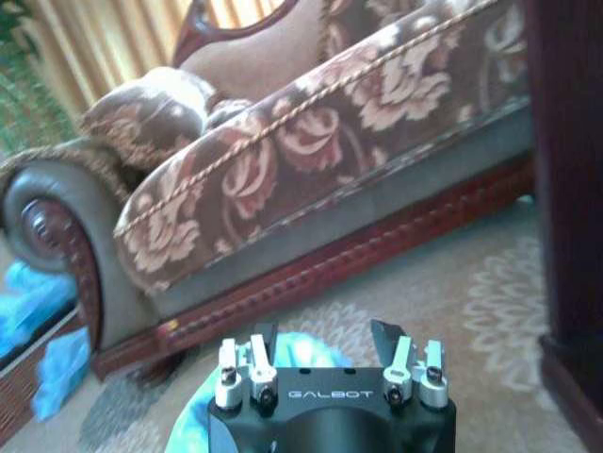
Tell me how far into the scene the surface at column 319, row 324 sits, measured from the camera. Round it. 87 cm
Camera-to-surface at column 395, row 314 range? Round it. 77 cm
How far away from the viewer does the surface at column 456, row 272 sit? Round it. 79 cm
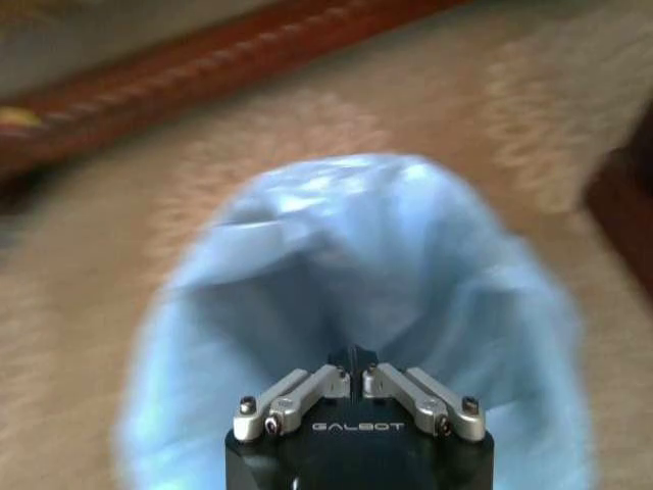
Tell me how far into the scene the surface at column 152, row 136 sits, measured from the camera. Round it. 78 cm
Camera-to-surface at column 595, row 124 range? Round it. 59 cm
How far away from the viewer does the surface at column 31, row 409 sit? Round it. 54 cm
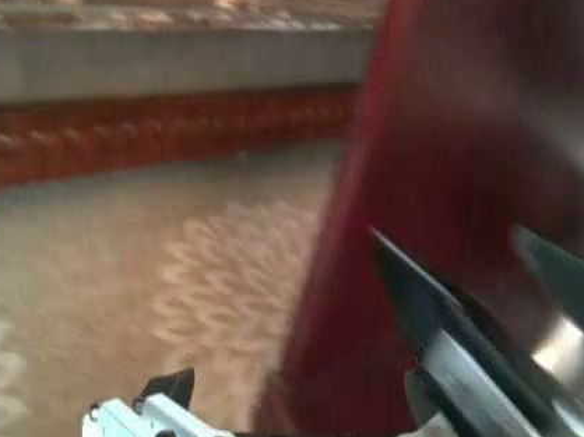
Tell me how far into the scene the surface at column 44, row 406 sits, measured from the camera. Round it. 50 cm
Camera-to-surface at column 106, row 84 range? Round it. 62 cm
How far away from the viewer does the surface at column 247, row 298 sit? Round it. 69 cm
